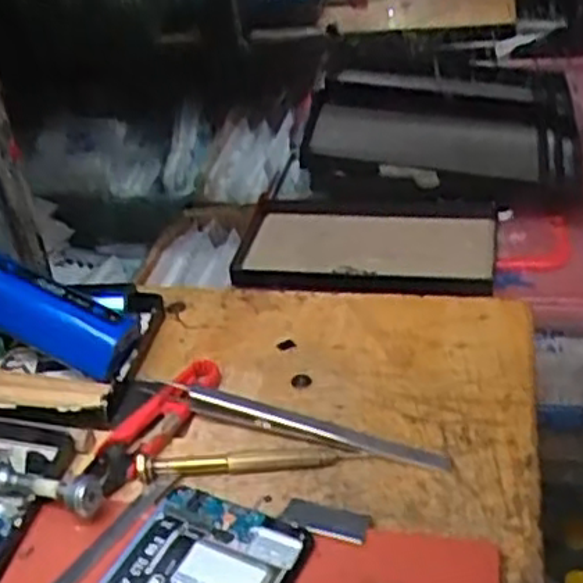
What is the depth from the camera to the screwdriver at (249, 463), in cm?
41.0
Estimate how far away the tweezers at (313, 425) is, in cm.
42.2
